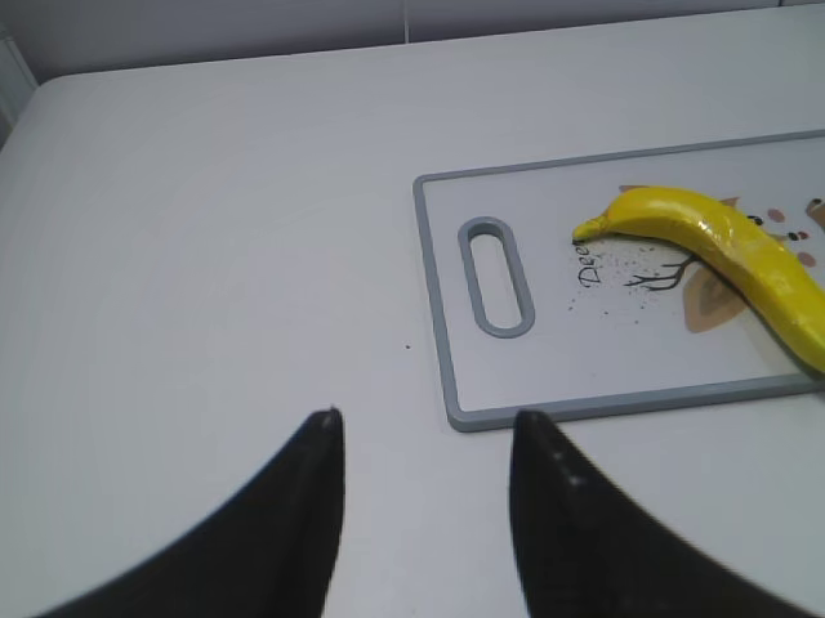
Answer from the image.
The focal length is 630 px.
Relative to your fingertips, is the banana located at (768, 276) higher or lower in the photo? Higher
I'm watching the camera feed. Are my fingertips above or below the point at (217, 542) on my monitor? Above
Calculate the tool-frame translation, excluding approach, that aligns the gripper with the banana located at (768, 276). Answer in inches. Right 8.4 inches / down 2.2 inches
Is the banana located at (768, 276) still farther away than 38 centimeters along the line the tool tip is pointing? No
